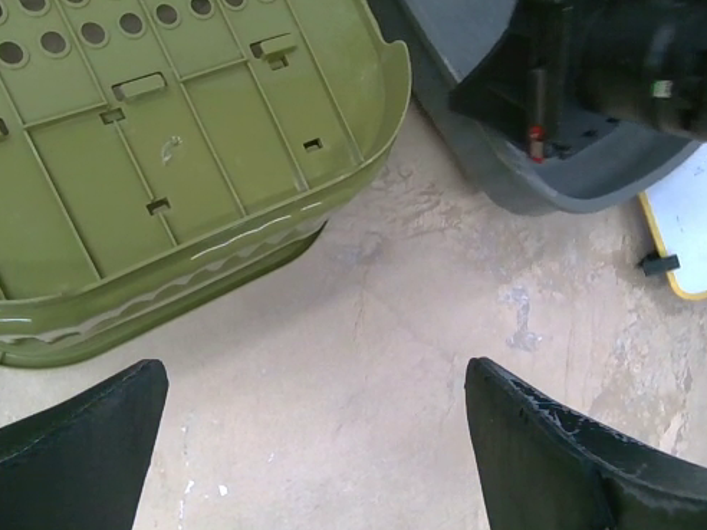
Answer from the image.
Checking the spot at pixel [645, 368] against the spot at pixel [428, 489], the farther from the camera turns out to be the spot at pixel [645, 368].
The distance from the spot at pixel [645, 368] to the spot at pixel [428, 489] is 26 centimetres.
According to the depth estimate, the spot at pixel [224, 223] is 24 centimetres from the camera.
